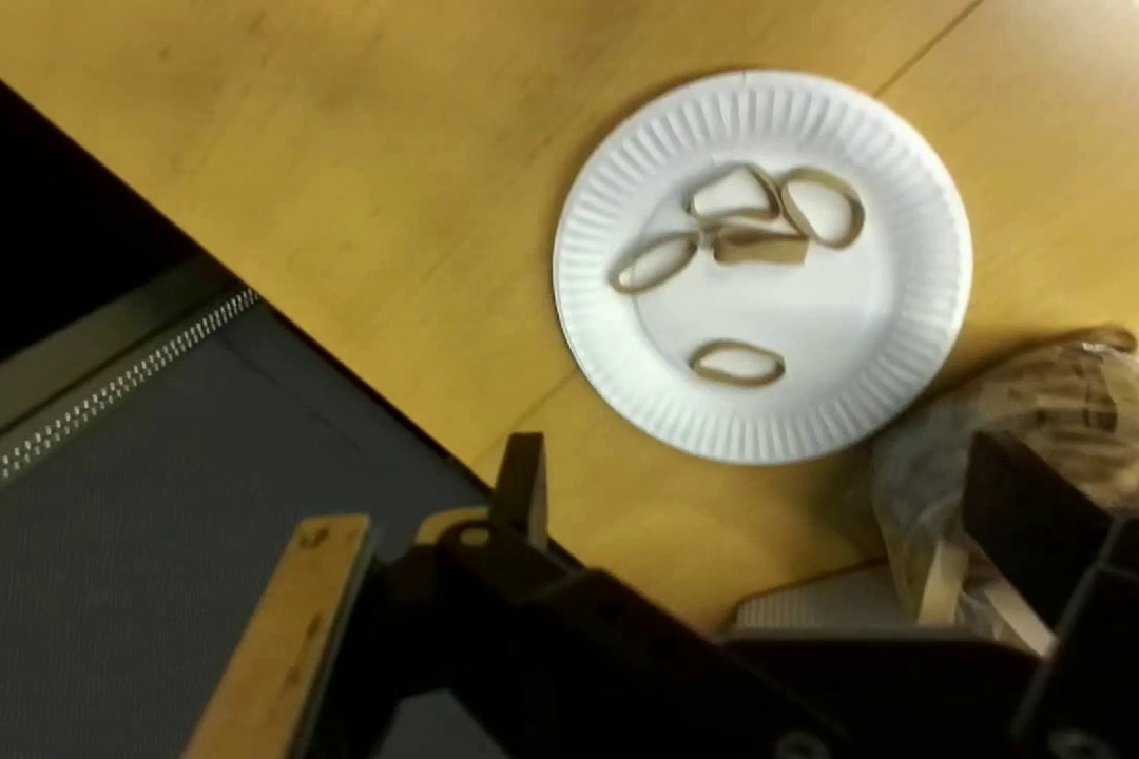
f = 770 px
Q: Not the length, the width: how wide is the white plate? (in cm) Return JSON.
A: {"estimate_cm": 22.8}
